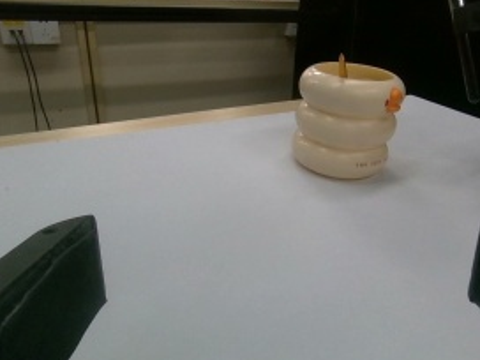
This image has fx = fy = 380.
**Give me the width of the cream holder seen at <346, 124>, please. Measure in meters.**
About 0.097 m.

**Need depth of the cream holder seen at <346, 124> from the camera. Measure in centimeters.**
Looks like 35.7 cm.

